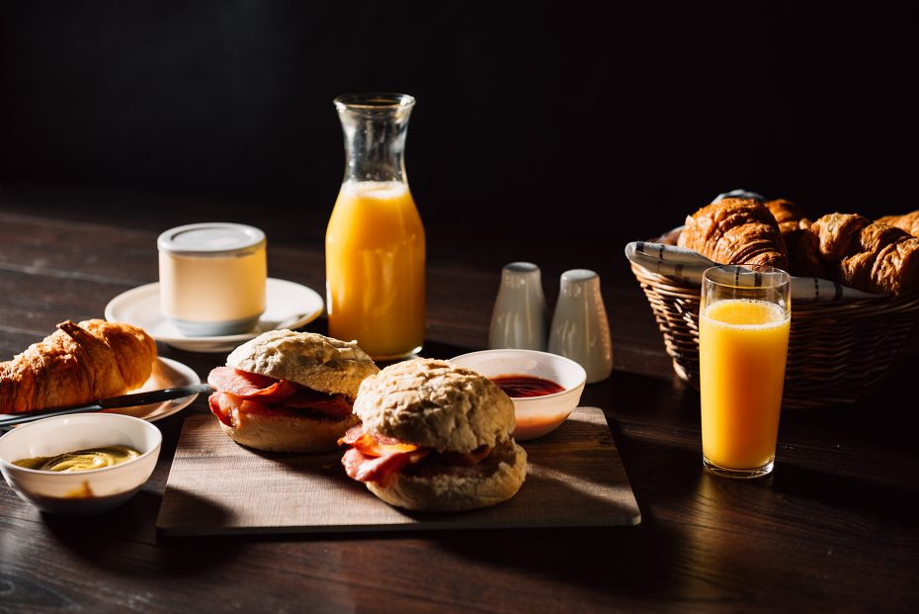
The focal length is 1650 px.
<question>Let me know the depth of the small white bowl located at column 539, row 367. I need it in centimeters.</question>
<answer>117</answer>
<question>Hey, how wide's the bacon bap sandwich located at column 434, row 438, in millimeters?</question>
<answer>109</answer>
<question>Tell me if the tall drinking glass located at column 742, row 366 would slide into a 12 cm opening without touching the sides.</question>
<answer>yes</answer>
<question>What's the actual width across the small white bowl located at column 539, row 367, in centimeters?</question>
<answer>9</answer>
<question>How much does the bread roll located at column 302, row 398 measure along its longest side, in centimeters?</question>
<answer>11</answer>
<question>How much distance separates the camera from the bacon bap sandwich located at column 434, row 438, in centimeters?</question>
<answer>99</answer>
